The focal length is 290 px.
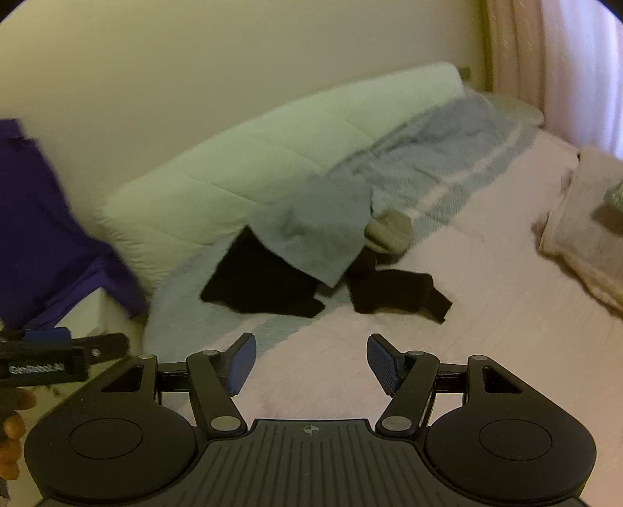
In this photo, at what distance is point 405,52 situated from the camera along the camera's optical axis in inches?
30.52

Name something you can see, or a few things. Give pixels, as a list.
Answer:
- grey garment (315, 230)
- black garment (257, 281)

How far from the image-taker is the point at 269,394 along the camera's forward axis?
44.2cm

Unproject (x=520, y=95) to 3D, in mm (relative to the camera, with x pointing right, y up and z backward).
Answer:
(1114, 946, -1068)

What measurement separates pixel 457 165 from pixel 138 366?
2.732 feet

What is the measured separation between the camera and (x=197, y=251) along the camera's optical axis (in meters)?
0.71

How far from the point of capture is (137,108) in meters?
0.56

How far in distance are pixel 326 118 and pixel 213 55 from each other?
354mm

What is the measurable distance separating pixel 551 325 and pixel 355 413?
0.38 metres

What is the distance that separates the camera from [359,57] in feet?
2.40

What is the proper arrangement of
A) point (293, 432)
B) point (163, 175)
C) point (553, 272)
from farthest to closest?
point (163, 175)
point (553, 272)
point (293, 432)

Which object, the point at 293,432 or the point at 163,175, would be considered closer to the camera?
the point at 293,432

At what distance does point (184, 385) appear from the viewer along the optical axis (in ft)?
0.28

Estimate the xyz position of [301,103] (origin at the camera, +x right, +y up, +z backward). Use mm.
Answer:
(-39, 439, -683)

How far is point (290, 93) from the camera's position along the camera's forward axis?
0.72 meters

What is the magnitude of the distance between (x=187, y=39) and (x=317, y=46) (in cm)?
37.2

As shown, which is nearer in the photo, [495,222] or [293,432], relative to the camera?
[293,432]

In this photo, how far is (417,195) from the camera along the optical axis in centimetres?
65.1
